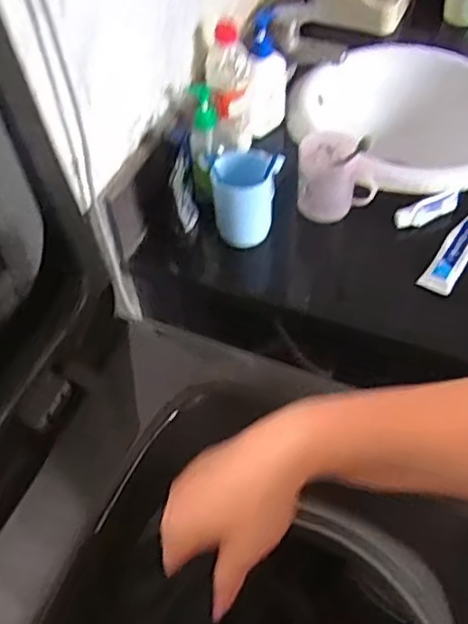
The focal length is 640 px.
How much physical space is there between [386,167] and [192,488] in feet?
2.47

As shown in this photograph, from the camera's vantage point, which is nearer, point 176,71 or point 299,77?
point 176,71

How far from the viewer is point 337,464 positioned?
36.1 centimetres

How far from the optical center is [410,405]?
375mm

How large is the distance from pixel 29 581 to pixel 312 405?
1.23m

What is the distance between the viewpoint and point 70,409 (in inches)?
21.60

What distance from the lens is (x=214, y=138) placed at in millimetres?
967

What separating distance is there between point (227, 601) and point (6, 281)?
1.476 ft

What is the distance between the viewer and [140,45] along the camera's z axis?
0.85 metres

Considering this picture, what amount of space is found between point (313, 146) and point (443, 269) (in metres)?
0.26

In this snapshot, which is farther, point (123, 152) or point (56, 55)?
point (123, 152)

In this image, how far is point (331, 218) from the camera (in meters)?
0.96

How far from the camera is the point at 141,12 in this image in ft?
2.68

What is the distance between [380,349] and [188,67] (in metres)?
0.48

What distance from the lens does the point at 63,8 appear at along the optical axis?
66.0cm

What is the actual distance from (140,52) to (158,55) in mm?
37

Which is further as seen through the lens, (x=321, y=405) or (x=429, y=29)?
(x=429, y=29)

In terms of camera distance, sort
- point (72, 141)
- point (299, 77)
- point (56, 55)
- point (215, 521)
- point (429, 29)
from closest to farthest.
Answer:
point (215, 521)
point (56, 55)
point (72, 141)
point (299, 77)
point (429, 29)

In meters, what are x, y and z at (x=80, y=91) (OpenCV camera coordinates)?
(-0.169, -0.242, 0.746)

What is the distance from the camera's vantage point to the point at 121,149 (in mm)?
894

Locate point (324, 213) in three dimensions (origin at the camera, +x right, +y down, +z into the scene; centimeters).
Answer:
(13.6, -14.3, 95.2)

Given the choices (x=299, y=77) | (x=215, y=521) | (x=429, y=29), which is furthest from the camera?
(x=429, y=29)

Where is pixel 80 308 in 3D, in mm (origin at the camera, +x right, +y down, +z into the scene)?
(-128, -1, 548)
